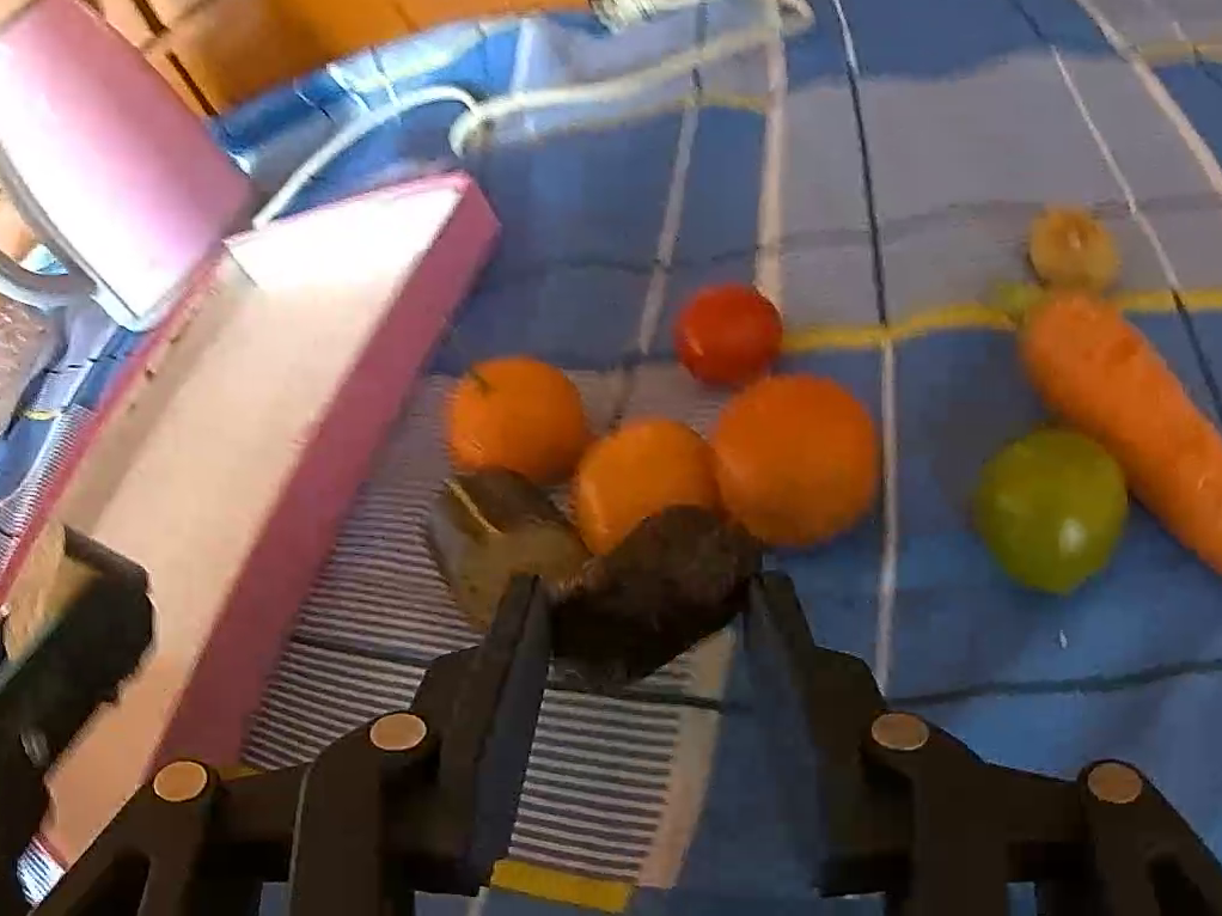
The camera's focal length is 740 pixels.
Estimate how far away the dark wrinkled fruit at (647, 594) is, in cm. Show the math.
Real span: about 2.1 cm
Edge pixels: (613, 549), (689, 648)
Span in pixels = sqrt((689 - 613)^2 + (648 - 549)^2) = 125 px
Distance from the camera = focal length * real span / span in pixels = 740 * 2.1 / 125 = 12.4 cm
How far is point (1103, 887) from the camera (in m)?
0.05
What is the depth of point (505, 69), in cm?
44.7
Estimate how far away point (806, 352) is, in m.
0.21
